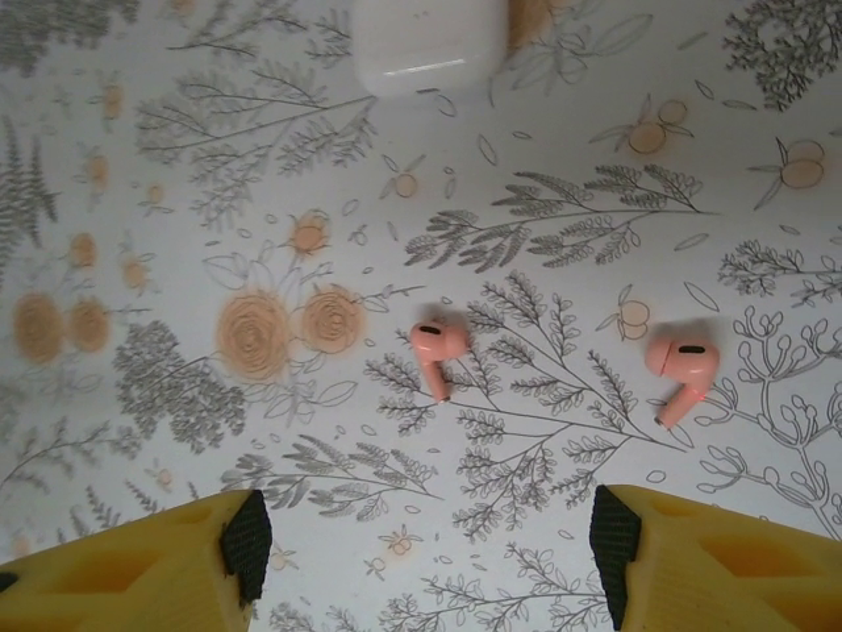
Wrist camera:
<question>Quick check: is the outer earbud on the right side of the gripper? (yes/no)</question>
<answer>yes</answer>
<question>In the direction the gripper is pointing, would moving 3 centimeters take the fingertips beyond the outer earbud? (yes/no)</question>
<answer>no</answer>
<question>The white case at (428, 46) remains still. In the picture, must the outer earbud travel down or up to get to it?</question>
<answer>up</answer>
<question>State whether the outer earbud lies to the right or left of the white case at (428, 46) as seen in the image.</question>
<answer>right</answer>
